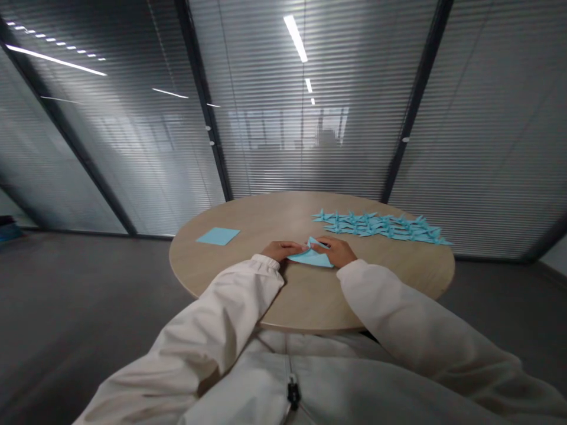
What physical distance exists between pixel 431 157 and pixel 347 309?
1.19 metres

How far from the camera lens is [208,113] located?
108.8 cm

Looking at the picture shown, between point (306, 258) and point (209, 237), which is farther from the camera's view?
point (209, 237)

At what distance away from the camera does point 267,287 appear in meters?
0.35

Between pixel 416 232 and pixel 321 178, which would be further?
pixel 321 178

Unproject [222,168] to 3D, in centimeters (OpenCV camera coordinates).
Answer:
(-41.9, -40.2, 130.4)

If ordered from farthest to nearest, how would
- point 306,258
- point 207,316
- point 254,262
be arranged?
point 306,258
point 254,262
point 207,316

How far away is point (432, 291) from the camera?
0.37m

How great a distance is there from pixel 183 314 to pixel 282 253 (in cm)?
21.2

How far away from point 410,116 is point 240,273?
1.22m

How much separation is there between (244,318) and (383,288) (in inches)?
9.34

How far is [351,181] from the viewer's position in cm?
198.6

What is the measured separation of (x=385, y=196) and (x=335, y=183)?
0.77 metres

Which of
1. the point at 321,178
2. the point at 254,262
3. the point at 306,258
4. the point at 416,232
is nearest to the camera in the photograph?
the point at 254,262

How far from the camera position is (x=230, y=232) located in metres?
0.62

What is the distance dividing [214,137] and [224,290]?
4.029ft

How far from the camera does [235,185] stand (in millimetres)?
1493

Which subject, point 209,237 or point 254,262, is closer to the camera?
point 254,262

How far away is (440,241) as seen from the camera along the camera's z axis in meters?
0.52

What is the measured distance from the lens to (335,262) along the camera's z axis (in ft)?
1.27

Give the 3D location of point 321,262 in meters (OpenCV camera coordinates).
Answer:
(0.081, 0.140, 0.396)

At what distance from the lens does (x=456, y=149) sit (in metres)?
1.02

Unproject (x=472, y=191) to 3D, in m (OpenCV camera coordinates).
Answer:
(1.138, -0.166, 1.113)
